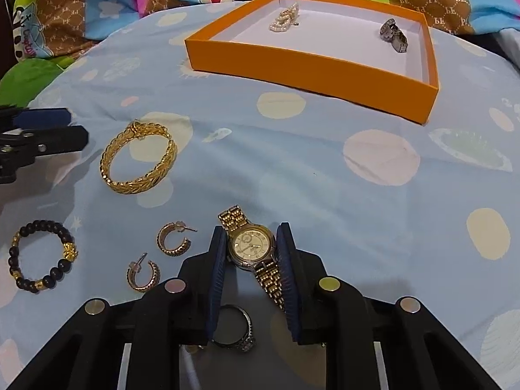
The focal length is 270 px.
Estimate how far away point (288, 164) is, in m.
0.151
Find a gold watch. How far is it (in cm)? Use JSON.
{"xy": [250, 242], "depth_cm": 12.1}
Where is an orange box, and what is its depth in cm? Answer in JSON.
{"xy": [255, 52], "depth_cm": 19.1}
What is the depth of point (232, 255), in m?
0.118
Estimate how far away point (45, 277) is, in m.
0.115
